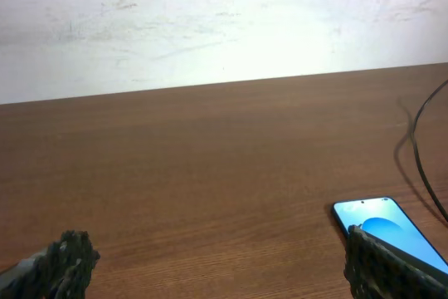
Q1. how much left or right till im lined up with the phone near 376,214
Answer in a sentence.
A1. The sideways correction needed to align the end effector with the phone near 376,214 is 0.172 m to the right.

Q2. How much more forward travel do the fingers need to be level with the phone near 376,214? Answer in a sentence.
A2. Looking down the gripper's axis, the fingertips are behind the phone near 376,214 by 0.164 m.

